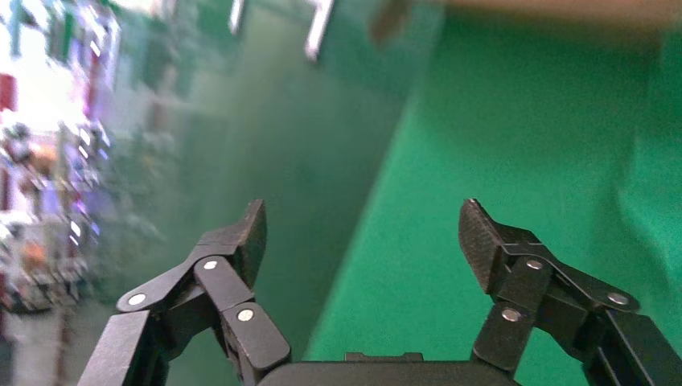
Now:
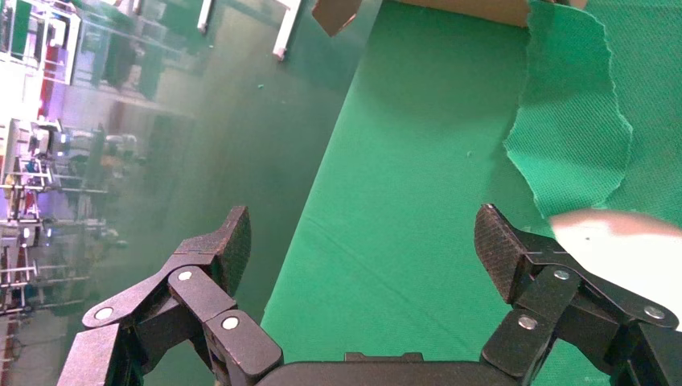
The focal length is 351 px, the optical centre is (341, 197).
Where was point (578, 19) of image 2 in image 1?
out of view
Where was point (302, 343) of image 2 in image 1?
hidden
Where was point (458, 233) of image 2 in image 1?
hidden
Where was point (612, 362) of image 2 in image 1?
on the gripper
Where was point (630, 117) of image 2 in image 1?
out of view
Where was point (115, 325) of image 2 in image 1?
on the gripper
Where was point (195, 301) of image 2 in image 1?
on the gripper
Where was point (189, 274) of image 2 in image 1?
on the gripper
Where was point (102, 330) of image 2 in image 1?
on the gripper
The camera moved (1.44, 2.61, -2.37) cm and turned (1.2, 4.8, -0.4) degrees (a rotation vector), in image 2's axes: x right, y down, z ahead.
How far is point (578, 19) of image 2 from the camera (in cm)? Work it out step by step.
In image 1: out of view, so can't triangulate
Depth ≈ 20.7 cm
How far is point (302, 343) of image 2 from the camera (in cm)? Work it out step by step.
In image 1: hidden, so can't triangulate
Depth ≈ 38.6 cm
